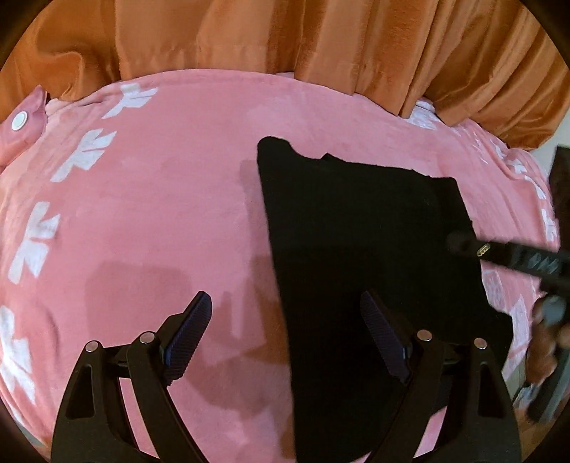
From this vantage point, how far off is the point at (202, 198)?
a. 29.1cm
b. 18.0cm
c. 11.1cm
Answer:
b.
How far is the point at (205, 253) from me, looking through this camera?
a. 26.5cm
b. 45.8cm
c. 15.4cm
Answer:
c.
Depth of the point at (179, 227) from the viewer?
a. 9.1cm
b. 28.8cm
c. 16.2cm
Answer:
c.
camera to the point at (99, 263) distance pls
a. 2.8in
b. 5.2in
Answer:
b.
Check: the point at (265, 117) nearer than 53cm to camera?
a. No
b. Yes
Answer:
b.
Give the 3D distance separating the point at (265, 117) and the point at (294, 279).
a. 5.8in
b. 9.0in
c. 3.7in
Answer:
b.
